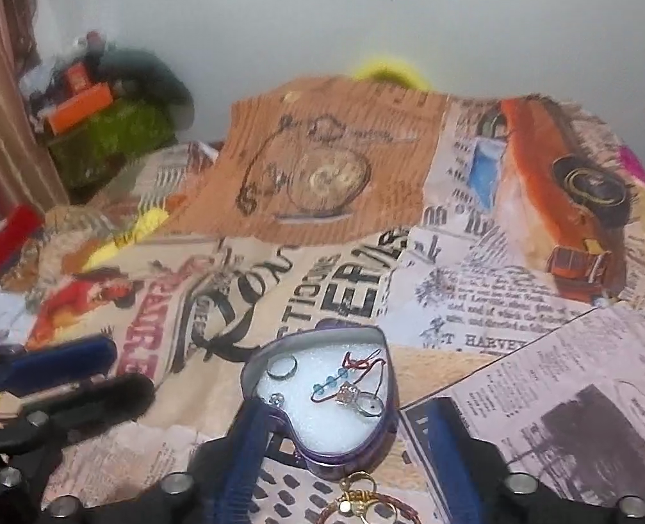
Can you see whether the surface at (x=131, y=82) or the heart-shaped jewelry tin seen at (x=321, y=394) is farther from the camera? the surface at (x=131, y=82)
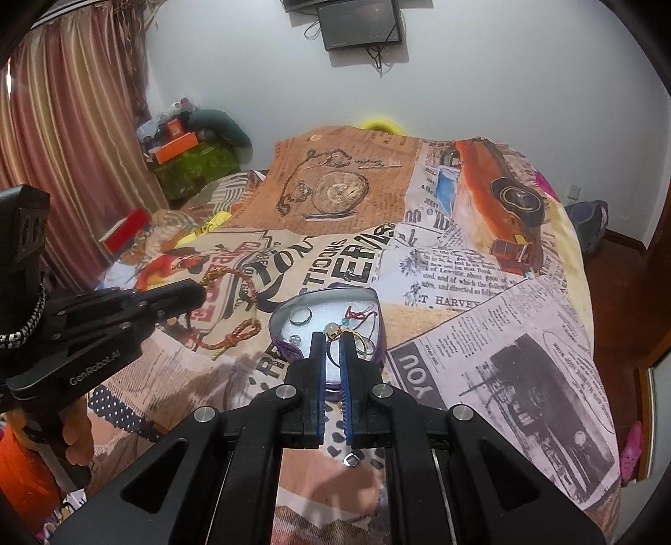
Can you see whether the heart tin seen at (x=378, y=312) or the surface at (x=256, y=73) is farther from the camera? the surface at (x=256, y=73)
